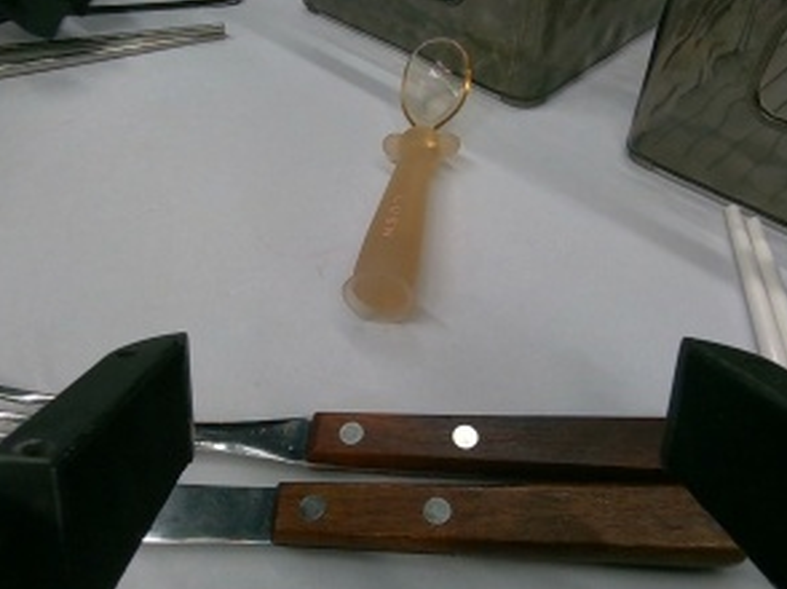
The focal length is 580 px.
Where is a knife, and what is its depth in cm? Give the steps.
Location: (638, 526)
Edge pixels: (444, 552), (446, 485)
Apparent span = √((446 - 444)² + (552 - 485)²) = 67 px
Physical span ≈ 1.4 cm
Distance = focal length × physical span / apparent span = 580 × 1.4 / 67 = 12.1 cm
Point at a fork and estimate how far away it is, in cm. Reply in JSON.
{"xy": [437, 445], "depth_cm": 13.4}
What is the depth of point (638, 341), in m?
0.157
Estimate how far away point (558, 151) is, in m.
0.210
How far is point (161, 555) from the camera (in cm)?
13.2
